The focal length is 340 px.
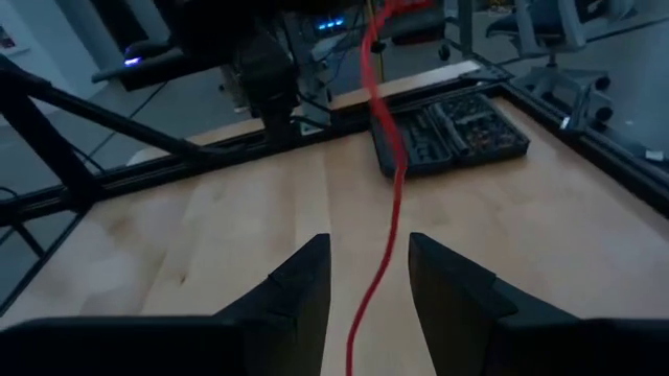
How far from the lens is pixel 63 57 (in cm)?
411.7

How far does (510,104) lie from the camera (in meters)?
0.51

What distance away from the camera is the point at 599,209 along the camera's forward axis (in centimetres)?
32.4

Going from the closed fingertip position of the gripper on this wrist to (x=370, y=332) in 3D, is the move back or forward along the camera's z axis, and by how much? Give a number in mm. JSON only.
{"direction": "forward", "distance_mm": 172}

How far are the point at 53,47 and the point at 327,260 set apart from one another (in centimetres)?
547.6

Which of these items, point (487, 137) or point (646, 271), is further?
point (487, 137)

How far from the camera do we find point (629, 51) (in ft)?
7.36

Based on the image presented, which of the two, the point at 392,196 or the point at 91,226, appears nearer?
the point at 392,196

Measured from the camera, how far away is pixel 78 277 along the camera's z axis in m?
0.44

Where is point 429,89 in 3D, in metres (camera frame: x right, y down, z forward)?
(0.158, -0.173, 0.587)

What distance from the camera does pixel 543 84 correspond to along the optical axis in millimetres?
1884

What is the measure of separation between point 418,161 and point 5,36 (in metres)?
5.32

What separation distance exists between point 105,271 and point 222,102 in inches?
124.33

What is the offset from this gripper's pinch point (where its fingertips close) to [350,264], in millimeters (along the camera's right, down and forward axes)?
(2, 58, 235)

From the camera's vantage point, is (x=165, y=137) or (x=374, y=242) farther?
(x=165, y=137)

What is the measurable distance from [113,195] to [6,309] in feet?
0.73

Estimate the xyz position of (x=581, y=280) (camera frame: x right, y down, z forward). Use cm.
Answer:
(19.7, 7.4, 27.2)

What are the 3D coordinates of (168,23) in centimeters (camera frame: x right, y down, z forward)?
(-7.6, -7.5, 15.2)

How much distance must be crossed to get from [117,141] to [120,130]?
314.5cm

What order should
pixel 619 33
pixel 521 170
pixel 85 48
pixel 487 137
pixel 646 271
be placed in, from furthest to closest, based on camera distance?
pixel 85 48 → pixel 619 33 → pixel 487 137 → pixel 521 170 → pixel 646 271

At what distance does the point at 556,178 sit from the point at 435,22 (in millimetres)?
2807

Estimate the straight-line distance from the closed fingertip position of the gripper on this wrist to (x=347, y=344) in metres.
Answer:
0.20

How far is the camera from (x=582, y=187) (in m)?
0.35

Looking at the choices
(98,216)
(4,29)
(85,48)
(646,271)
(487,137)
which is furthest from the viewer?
(85,48)

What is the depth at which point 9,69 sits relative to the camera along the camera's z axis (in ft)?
1.55

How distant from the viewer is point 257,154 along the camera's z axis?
571 millimetres

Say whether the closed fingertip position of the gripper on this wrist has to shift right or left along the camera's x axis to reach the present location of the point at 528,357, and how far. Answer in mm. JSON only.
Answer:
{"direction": "right", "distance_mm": 17}
